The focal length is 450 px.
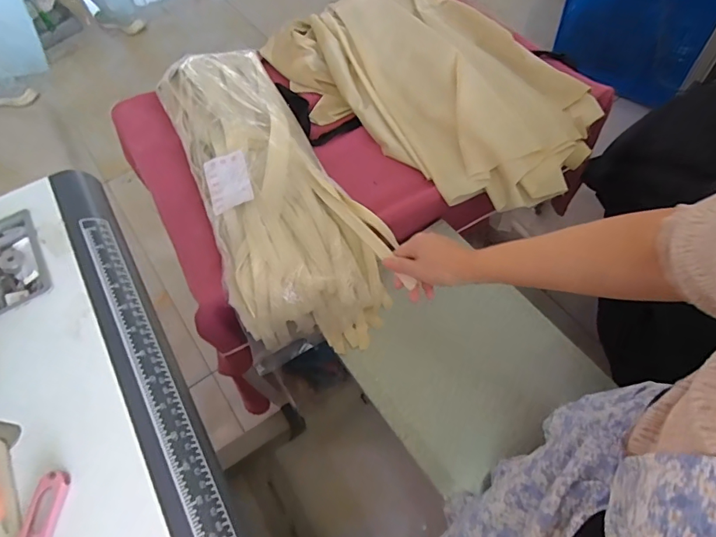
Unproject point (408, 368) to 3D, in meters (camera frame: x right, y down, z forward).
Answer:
(0.075, 0.142, 0.657)

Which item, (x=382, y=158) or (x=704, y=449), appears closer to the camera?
(x=704, y=449)

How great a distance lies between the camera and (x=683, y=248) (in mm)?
304

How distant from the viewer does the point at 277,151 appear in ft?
2.31

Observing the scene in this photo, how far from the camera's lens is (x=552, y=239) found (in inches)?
17.20

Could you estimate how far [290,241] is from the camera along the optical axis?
622 mm

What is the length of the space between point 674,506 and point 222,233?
1.870 ft

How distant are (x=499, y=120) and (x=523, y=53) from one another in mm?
186

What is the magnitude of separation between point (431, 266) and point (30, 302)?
0.39m

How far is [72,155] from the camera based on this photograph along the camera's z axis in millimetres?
1702

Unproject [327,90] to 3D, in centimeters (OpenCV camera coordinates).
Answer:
(-5.5, -33.4, 82.9)

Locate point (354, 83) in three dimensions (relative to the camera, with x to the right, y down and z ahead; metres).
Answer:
(-0.005, -0.335, 0.796)

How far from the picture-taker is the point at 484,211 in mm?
767

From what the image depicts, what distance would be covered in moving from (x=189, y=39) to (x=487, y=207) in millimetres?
1524

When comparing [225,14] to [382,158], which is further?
[225,14]

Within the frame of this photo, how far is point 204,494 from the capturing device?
0.34 meters

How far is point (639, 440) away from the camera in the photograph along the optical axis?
32.1 centimetres

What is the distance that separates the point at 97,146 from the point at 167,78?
947 millimetres

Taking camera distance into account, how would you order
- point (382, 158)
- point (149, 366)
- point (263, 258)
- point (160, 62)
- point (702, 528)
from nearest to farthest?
1. point (702, 528)
2. point (149, 366)
3. point (263, 258)
4. point (382, 158)
5. point (160, 62)

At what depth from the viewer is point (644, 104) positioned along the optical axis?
1.39 meters

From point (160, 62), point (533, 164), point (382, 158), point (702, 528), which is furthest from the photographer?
point (160, 62)

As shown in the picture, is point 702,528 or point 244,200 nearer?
point 702,528

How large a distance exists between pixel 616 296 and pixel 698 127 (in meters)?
0.39
